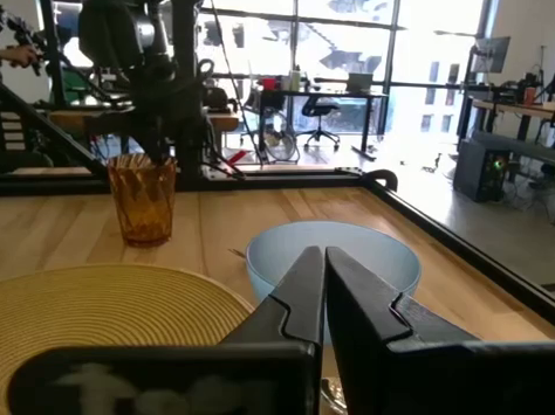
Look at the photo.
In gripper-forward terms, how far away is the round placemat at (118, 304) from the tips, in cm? ~23.1 cm
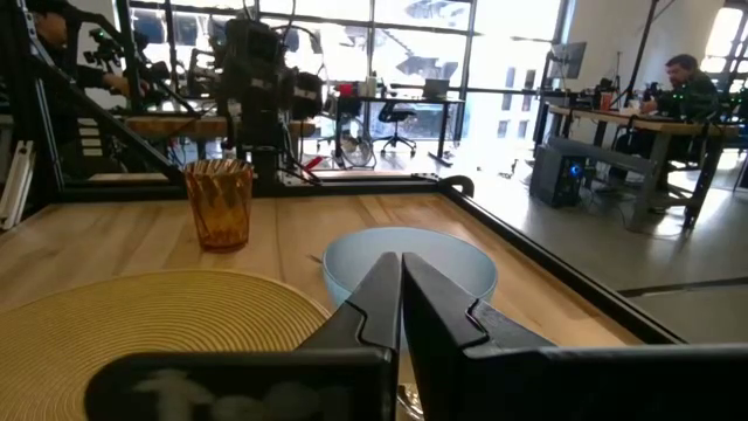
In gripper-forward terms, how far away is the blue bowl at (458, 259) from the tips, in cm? ~28.2 cm
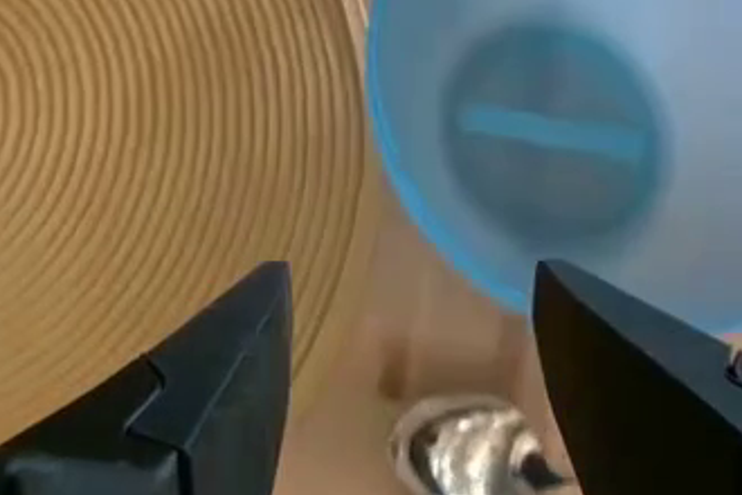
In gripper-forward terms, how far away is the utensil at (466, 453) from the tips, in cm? ~10.1 cm
